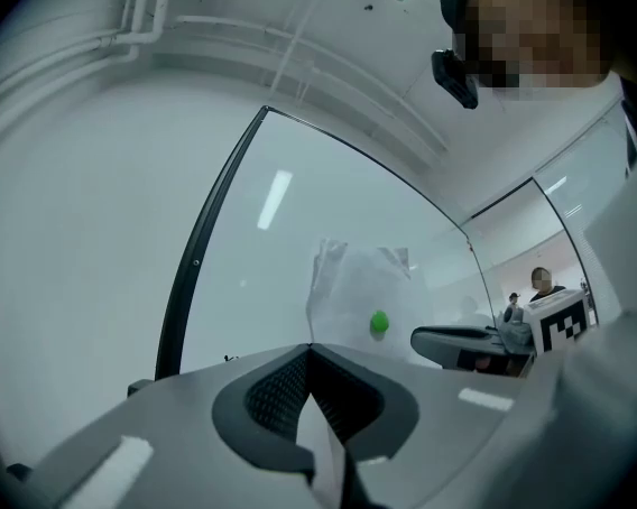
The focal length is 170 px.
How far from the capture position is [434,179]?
2164mm

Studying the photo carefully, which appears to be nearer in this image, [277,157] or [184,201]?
[184,201]

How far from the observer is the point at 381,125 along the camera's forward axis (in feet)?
5.899

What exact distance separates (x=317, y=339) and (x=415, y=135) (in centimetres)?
266.7

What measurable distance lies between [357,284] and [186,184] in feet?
0.817

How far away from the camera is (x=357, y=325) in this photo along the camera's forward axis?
7.48 inches

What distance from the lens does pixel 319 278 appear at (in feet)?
0.634

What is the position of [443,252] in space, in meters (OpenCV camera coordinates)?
(0.389, -0.009, 0.463)

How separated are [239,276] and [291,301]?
56mm

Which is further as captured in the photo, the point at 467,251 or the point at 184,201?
the point at 467,251

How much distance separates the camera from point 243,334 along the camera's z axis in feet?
0.426

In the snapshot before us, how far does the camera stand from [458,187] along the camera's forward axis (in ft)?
6.023

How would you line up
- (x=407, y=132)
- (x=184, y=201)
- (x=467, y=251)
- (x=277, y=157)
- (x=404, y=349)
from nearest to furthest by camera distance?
(x=184, y=201) → (x=404, y=349) → (x=277, y=157) → (x=467, y=251) → (x=407, y=132)

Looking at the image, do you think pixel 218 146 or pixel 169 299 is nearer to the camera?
pixel 169 299

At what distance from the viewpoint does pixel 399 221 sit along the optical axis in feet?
1.223

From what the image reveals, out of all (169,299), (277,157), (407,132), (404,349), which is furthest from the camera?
(407,132)

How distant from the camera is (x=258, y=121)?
297 mm

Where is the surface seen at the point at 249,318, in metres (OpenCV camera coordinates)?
(-0.062, 0.058, 0.138)

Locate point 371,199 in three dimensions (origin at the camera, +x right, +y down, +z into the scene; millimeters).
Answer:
(115, -120, 351)

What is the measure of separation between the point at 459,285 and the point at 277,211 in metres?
0.562

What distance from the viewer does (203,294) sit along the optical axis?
12.8 cm

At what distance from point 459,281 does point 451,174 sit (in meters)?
2.367

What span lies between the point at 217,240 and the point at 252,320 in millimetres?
87
